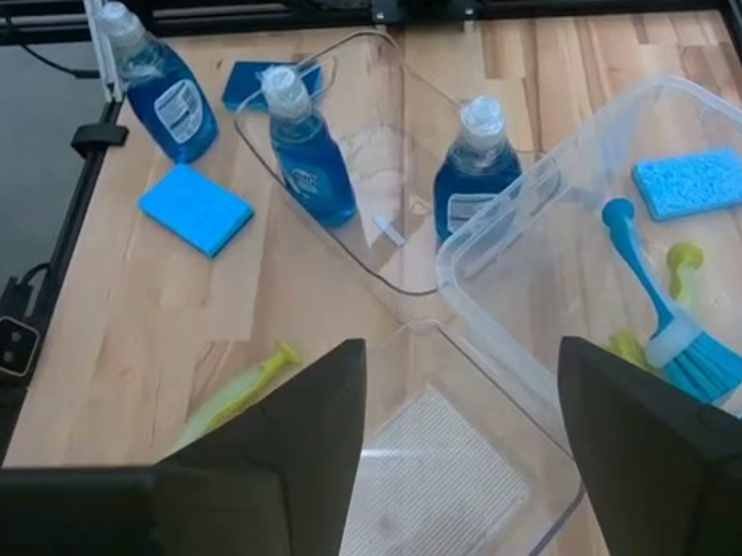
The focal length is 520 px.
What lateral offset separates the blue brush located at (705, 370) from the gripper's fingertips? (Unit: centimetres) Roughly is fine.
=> The left/right displacement of the blue brush located at (705, 370) relative to the tool tip is 14 cm right.
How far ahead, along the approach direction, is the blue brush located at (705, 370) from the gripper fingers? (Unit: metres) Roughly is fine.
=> The forward offset of the blue brush located at (705, 370) from the gripper's fingertips along the approach axis is 0.14 m.
